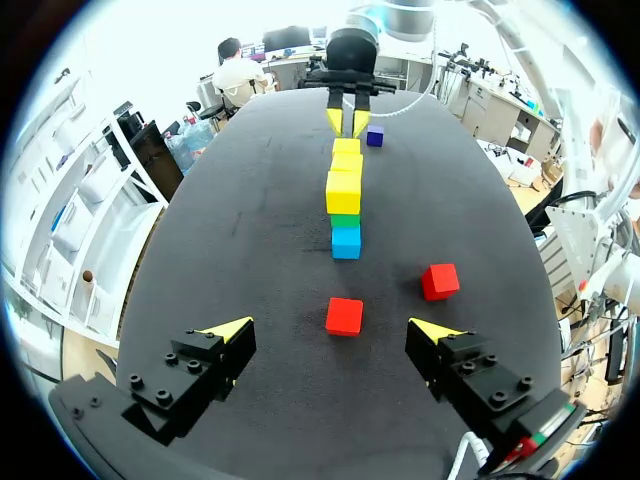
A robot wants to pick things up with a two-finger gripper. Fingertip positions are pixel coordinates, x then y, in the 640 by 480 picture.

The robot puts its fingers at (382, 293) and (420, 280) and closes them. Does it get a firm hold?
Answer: No

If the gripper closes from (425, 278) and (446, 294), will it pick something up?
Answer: No

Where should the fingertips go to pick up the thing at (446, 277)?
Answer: [[417, 271], [454, 301]]

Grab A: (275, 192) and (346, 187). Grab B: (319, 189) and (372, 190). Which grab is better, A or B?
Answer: B

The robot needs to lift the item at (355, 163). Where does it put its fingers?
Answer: [[323, 182], [370, 185]]

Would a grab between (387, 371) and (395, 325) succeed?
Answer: No

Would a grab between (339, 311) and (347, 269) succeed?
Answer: No

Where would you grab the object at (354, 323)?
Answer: [[318, 317], [370, 322]]

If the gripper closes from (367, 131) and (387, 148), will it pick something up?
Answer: Yes

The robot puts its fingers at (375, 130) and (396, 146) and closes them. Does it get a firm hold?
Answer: No

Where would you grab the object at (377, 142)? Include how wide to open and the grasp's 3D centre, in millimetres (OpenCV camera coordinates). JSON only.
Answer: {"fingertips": [[361, 138], [387, 141]], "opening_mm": 50, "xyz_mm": [87, -205, 368]}

